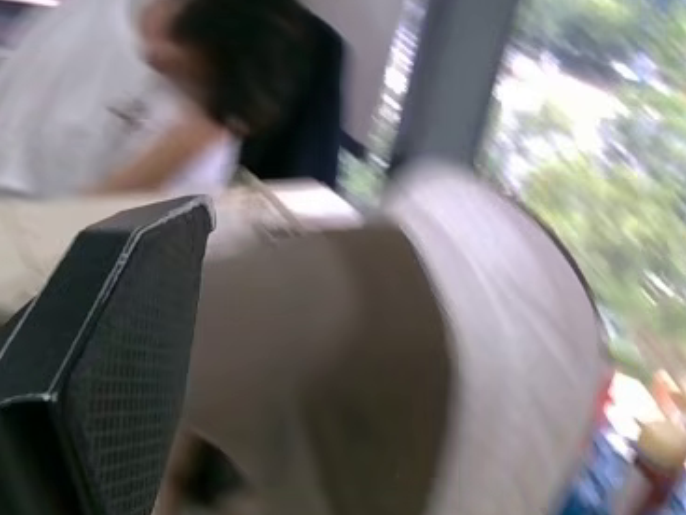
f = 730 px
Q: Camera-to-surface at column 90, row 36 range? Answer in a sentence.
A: The range from the camera to the surface at column 90, row 36 is 109.6 cm.
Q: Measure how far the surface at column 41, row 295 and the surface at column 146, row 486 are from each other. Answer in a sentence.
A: From the surface at column 41, row 295 to the surface at column 146, row 486 it is 2.4 cm.
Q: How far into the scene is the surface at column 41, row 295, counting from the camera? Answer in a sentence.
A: From the lens, the surface at column 41, row 295 is about 7.5 cm away.
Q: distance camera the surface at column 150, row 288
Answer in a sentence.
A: As far as I can tell, the surface at column 150, row 288 is 8.4 cm from the camera.
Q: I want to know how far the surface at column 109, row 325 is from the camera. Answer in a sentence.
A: The surface at column 109, row 325 sits 7.4 cm from the camera.
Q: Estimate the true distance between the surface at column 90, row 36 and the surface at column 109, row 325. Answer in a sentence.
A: The distance of the surface at column 90, row 36 from the surface at column 109, row 325 is about 113.4 cm.
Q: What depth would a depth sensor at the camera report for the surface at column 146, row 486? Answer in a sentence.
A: The surface at column 146, row 486 lies at roughly 8.3 cm from the camera.
